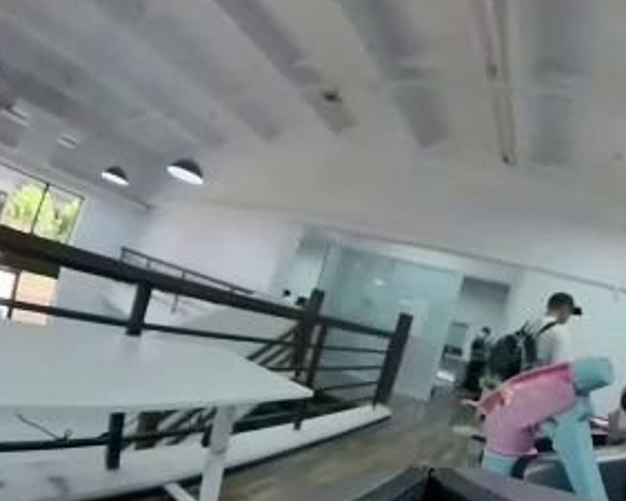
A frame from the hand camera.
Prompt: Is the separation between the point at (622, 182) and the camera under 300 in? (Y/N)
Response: Y

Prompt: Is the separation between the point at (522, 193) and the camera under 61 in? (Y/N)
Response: N

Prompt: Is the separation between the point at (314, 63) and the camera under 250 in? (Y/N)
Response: Y

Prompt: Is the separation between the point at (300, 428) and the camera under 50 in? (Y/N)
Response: N

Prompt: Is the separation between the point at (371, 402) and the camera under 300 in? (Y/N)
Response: Y

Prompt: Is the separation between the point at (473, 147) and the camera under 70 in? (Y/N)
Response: N

